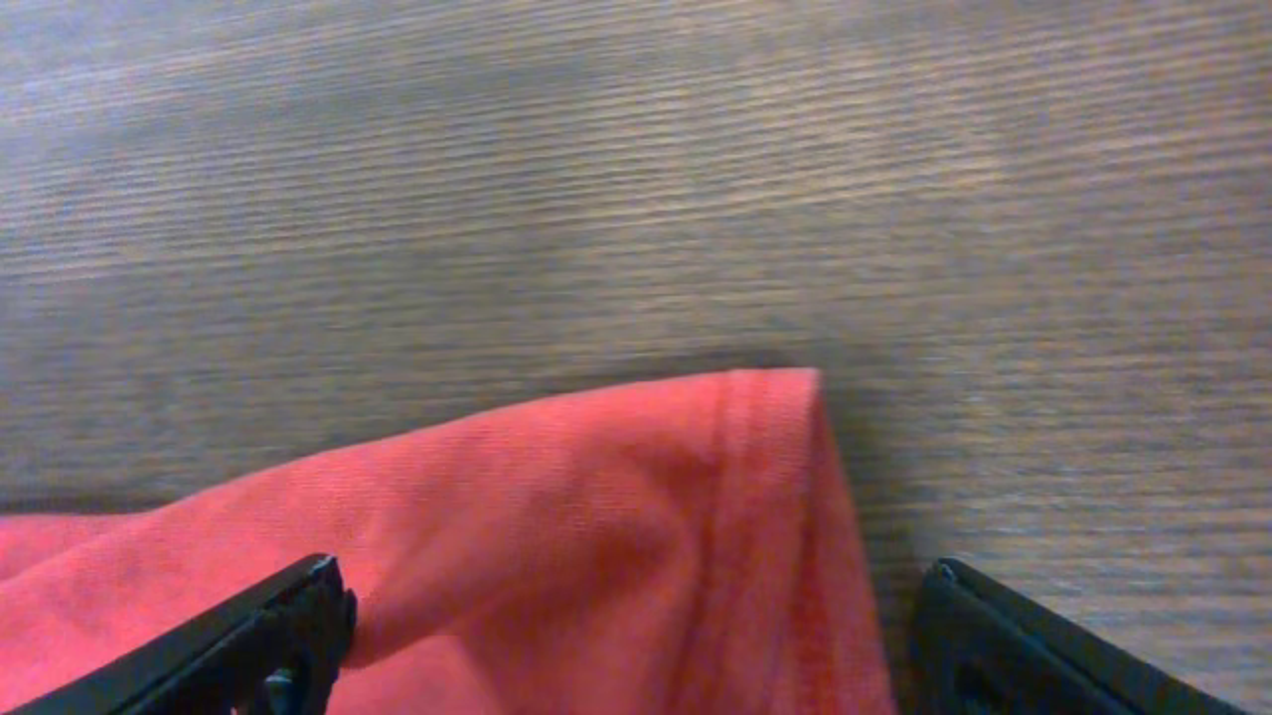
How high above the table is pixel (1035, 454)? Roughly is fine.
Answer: 0cm.
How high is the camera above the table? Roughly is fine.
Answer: 11cm.
